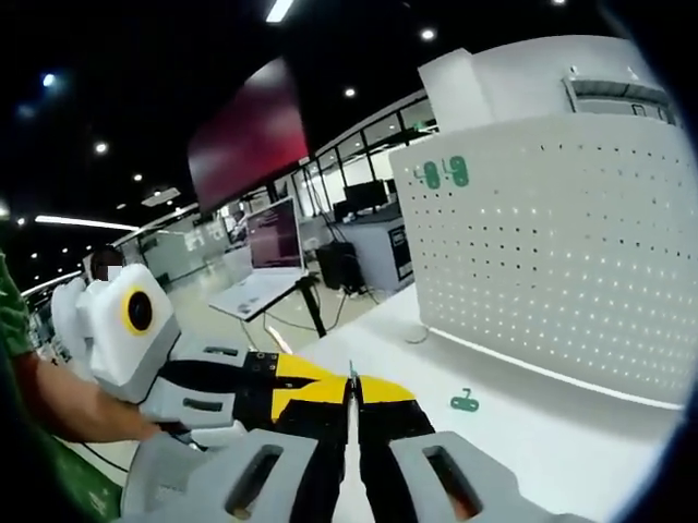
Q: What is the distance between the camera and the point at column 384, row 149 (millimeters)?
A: 3903
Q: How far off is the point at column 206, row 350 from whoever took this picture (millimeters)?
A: 130
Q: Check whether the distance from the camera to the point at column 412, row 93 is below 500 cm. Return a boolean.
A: true
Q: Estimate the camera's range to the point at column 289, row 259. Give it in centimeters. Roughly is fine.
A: 72
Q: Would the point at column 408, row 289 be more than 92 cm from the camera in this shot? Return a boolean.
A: false
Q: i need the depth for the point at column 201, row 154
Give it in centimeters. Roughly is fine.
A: 65
